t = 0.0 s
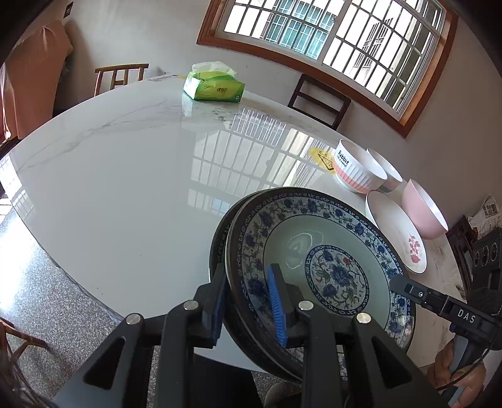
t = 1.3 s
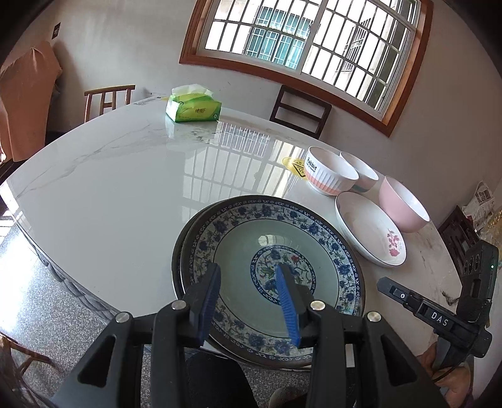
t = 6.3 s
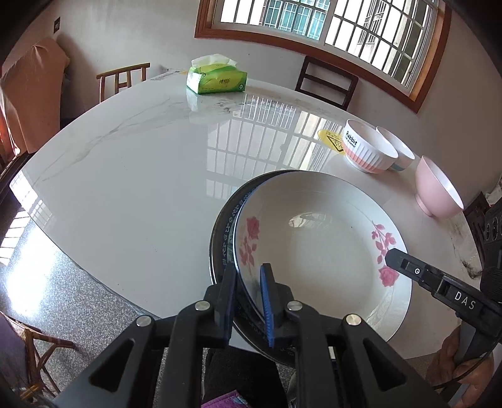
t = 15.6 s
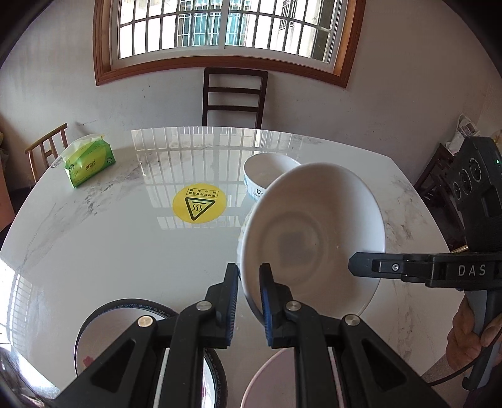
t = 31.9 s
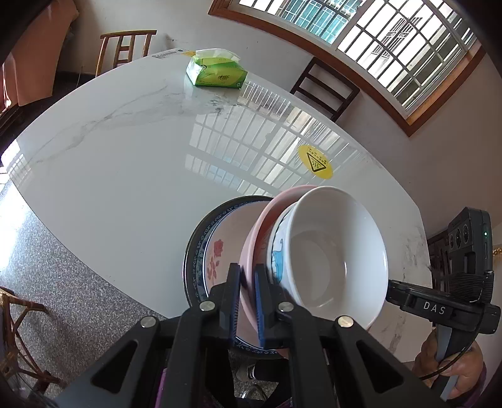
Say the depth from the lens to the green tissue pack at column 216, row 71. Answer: Approx. 352 millimeters.
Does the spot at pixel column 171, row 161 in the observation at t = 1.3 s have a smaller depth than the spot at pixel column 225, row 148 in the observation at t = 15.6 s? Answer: Yes.
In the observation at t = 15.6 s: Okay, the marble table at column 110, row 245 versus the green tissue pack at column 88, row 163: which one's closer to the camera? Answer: The marble table.
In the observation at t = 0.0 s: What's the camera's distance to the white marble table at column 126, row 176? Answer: Approx. 183 millimeters.
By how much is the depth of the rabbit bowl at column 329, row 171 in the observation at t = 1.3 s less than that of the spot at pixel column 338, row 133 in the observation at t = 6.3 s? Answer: 85 millimeters.
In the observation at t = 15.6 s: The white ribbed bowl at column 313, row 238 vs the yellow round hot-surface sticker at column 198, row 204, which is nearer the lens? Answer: The white ribbed bowl.
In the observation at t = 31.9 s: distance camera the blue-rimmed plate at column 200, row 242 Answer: Approx. 187 millimeters.
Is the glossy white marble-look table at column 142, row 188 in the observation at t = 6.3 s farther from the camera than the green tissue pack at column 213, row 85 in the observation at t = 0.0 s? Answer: No.
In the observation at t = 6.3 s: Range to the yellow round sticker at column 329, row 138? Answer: Approx. 348 millimeters.
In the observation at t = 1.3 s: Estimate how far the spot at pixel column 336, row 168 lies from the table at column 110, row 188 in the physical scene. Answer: Approx. 425 millimeters.
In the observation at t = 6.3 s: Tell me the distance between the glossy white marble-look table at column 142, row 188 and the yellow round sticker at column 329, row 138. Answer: Approx. 353 millimeters.
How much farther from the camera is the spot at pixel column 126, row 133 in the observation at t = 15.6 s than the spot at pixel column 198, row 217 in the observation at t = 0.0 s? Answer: 318 millimeters.
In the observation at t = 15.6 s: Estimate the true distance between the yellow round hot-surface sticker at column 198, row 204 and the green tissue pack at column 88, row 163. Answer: Approx. 304 millimeters.
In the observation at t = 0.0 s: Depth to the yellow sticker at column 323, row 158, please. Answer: Approx. 368 millimeters.
